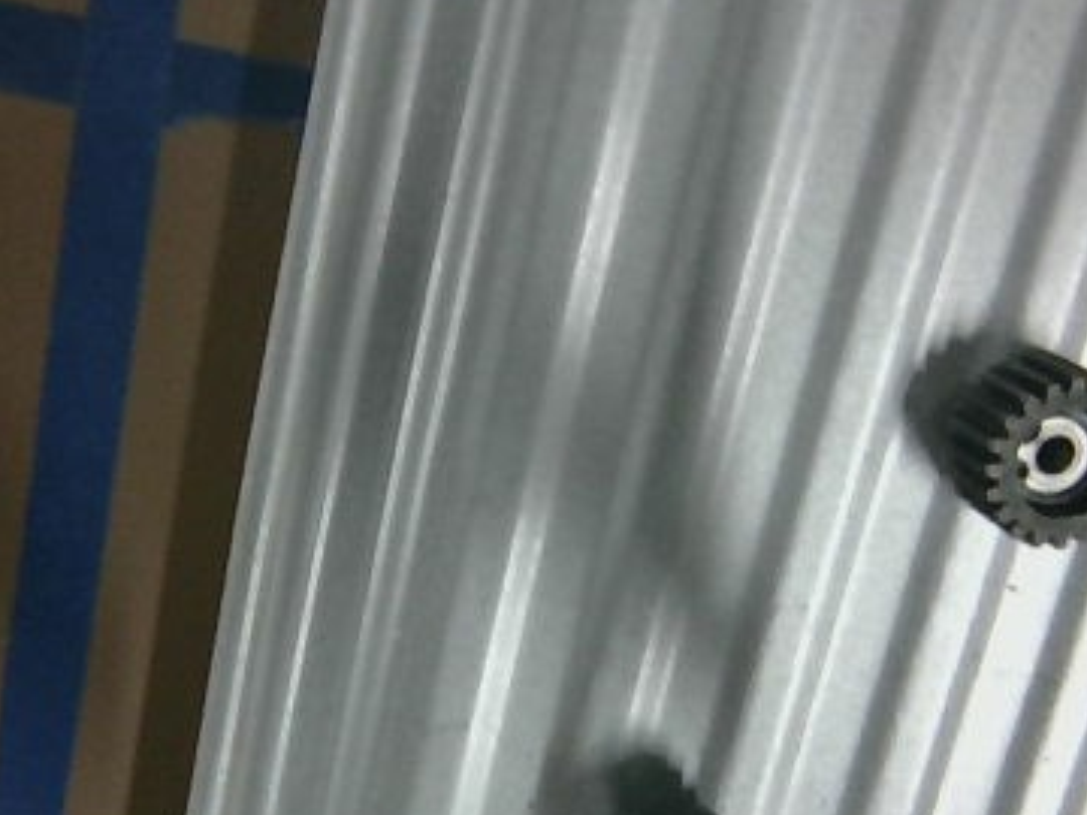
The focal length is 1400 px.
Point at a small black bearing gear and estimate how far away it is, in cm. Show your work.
Location: (1049, 439)
Edge pixels: (1004, 527), (1083, 368)
Size in the image = sqrt((1083 - 1004)^2 + (527 - 368)^2) = 178 px
Real size: about 2.0 cm
Distance from the camera = focal length * real size / size in the image = 1400 * 2.0 / 178 = 15.7 cm
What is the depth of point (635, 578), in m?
0.18
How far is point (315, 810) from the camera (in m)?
0.18
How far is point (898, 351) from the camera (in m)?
0.17
